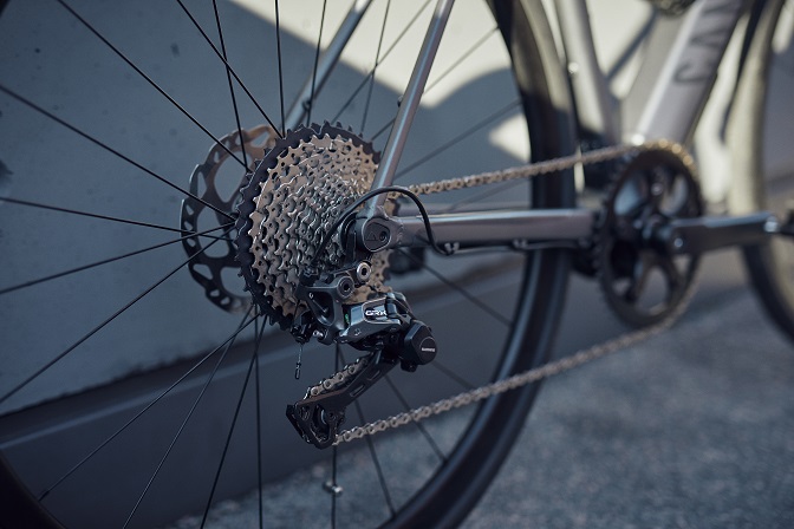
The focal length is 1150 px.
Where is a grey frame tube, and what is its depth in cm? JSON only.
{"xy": [496, 227], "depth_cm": 108.2}
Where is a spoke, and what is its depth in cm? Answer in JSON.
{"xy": [145, 410], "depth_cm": 99.4}
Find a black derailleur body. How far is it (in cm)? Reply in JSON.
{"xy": [359, 333], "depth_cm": 94.8}
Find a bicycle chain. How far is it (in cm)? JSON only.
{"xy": [547, 366], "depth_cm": 116.0}
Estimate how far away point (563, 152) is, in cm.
115.6
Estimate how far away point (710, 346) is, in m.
1.638
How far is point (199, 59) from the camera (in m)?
1.146
